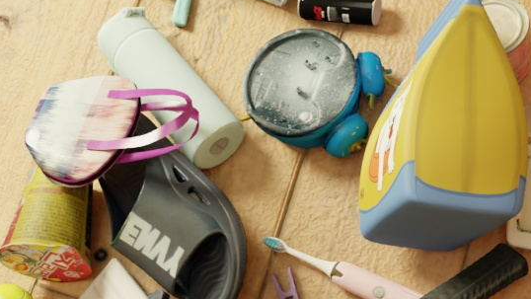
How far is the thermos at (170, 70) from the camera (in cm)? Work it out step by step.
Edge pixels: (108, 18), (229, 158)
True size across the view ≈ 19.9 cm
Size in pixels = sqrt((229 - 108)^2 + (158 - 18)^2) = 185 px
Focal length ≈ 910 px
Depth = focal length * true size / size in pixels = 910 * 19.9 / 185 = 97.9 cm
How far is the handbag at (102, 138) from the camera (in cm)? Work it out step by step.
Edge pixels: (32, 157), (189, 95)
True size across the view ≈ 16.7 cm
Size in pixels = sqrt((189 - 32)^2 + (157 - 95)^2) = 169 px
Depth = focal length * true size / size in pixels = 910 * 16.7 / 169 = 89.9 cm
